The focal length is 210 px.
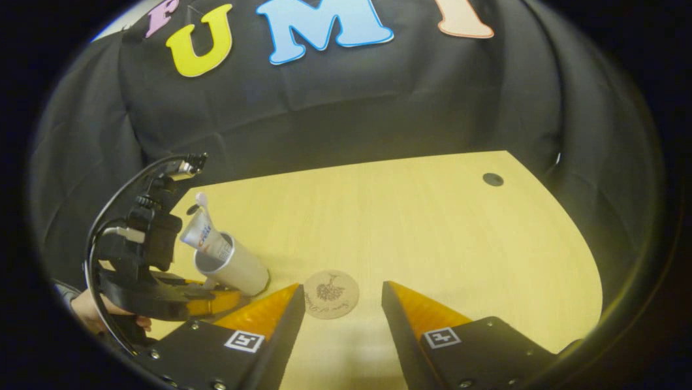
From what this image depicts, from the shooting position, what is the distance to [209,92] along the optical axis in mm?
530

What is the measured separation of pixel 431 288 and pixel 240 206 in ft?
1.620

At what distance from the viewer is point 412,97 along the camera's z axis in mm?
485

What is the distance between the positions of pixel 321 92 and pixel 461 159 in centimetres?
44.9

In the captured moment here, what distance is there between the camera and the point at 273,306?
108mm

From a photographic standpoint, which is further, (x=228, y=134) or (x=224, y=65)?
(x=228, y=134)

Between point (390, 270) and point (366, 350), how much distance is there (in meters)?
0.145

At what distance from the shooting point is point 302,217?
43.9cm

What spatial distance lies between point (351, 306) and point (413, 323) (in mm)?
202

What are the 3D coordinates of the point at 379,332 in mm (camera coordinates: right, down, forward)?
(46, 207, 219)

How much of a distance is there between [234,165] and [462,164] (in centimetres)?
76.5

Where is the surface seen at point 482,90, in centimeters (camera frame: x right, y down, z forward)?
(38.0, -32.8, 41.9)

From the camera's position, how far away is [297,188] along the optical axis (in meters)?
0.539

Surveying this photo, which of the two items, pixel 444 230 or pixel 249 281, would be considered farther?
pixel 444 230

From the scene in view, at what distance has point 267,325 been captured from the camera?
0.087 m

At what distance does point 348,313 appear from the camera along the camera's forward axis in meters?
0.251

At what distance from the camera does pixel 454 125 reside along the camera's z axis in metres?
0.511

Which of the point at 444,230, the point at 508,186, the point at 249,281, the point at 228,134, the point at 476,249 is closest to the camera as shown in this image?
the point at 249,281

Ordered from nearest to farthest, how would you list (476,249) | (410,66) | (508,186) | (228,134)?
(476,249) < (508,186) < (410,66) < (228,134)

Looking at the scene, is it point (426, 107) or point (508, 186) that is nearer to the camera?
point (508, 186)

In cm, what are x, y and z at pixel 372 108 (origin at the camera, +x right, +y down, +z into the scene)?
(7.4, -27.1, 53.0)

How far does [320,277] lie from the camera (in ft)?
1.009

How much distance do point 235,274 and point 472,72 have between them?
0.718 m
